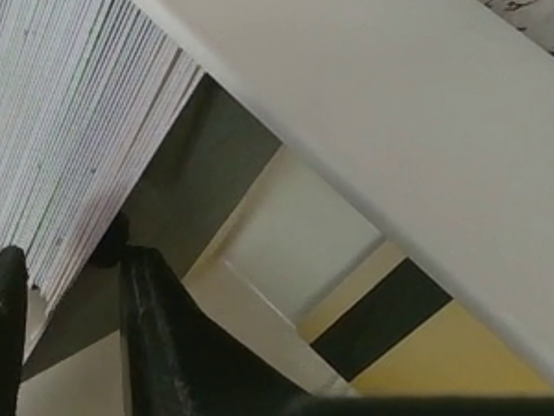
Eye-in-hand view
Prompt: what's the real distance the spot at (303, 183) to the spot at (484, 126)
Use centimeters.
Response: Close to 7.6 cm.

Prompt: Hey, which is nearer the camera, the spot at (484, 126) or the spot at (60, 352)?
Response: The spot at (484, 126), it seems.

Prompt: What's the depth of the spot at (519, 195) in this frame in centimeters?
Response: It's about 11.1 cm away.

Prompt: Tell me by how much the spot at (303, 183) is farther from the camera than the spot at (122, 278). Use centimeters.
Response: The spot at (303, 183) is farther by 4.5 cm.

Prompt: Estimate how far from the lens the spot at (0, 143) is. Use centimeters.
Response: It's roughly 14.8 cm from the lens.

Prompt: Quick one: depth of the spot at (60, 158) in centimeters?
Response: About 14.2 cm from the camera.

